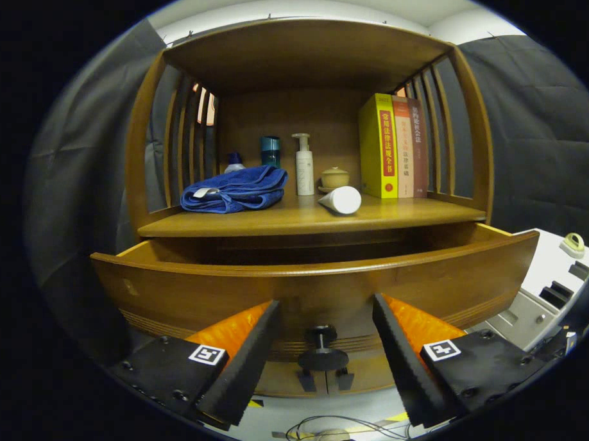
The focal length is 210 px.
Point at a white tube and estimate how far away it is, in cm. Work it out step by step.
Pixel: (343, 199)
Edge pixels: (330, 192), (359, 207)
Apparent size = sqrt((359 - 330)**2 + (207 - 192)**2) = 33 px
Actual size ~ 4.7 cm
Distance from the camera = focal length * actual size / apparent size = 210 * 4.7 / 33 = 29.9 cm
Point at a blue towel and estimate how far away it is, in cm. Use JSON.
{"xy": [246, 188], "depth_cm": 34.8}
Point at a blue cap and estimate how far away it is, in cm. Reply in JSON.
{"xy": [269, 141], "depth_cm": 52.1}
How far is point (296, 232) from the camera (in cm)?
25.5
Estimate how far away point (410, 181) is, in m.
0.455
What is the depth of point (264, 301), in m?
0.144
